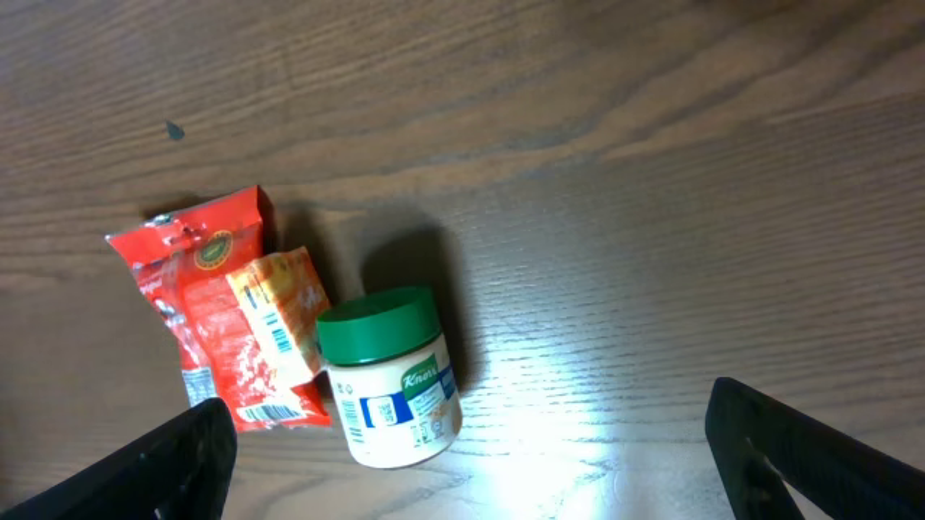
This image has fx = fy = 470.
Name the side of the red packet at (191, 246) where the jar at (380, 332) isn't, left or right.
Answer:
left
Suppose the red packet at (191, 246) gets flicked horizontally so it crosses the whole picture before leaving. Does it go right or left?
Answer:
right
